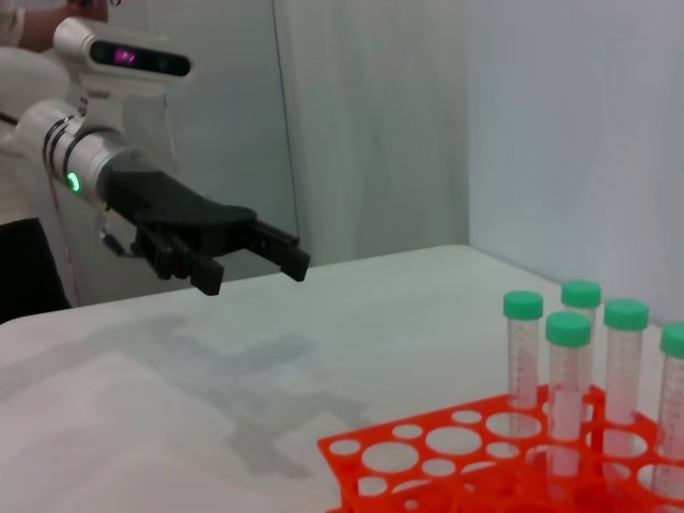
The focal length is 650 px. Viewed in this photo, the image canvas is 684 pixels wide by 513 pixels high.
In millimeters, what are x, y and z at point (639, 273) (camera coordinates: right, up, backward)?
(283, -15, -636)

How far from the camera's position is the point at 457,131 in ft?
3.475

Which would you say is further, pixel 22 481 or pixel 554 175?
pixel 554 175

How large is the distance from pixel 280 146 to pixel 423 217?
923 millimetres

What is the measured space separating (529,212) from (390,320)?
0.790ft

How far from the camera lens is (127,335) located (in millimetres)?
663

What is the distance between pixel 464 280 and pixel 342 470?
485 mm

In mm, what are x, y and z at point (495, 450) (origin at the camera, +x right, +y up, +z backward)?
(77, -102, -344)

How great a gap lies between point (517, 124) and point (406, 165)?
48.4 centimetres

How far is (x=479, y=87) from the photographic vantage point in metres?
0.836

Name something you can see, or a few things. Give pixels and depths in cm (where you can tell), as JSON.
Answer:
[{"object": "white table", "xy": [161, 397], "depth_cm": 53.3}, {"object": "orange test tube rack", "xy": [428, 450], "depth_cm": 33.4}, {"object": "green glowing ring", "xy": [71, 180]}]

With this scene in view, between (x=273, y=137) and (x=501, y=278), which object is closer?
(x=501, y=278)

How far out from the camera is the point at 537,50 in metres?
0.718

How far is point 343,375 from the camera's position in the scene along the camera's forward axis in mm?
556

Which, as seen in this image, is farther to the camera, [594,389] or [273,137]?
[273,137]

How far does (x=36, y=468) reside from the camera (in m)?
0.444

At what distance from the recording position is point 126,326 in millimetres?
685

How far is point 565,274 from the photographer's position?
0.741 m
